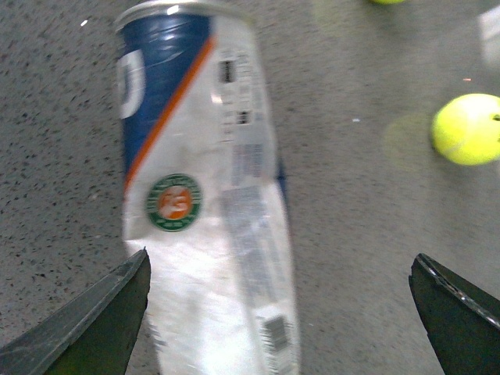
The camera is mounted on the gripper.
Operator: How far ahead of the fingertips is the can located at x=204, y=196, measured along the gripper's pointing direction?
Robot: 5.3 centimetres.
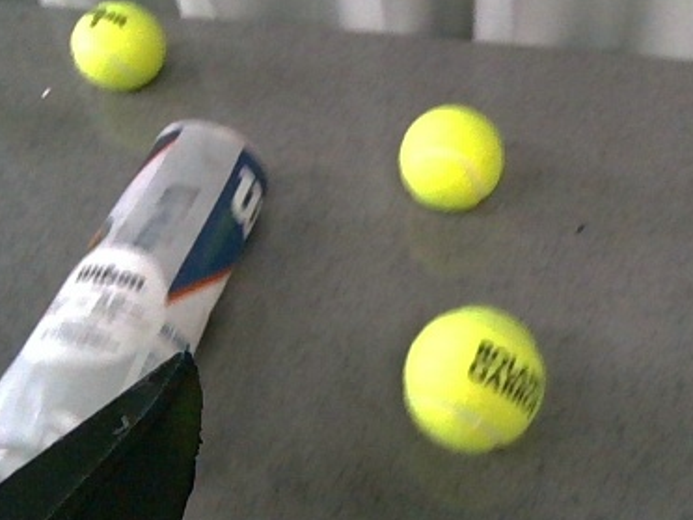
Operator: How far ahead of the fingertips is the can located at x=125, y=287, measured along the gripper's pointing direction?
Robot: 21.5 centimetres.
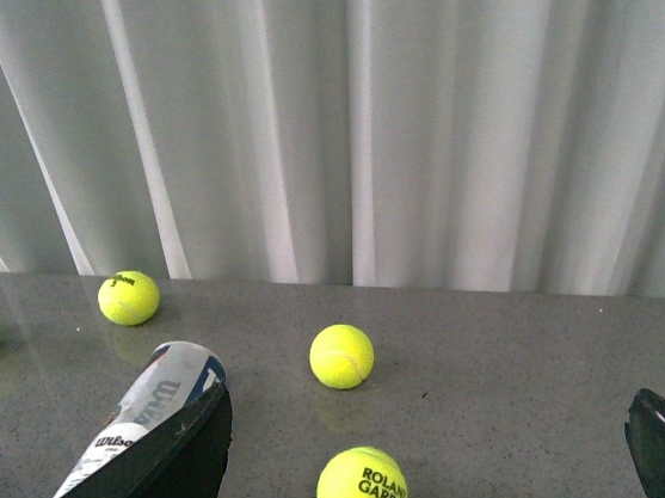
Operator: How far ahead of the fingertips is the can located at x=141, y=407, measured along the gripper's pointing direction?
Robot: 21.1 centimetres.
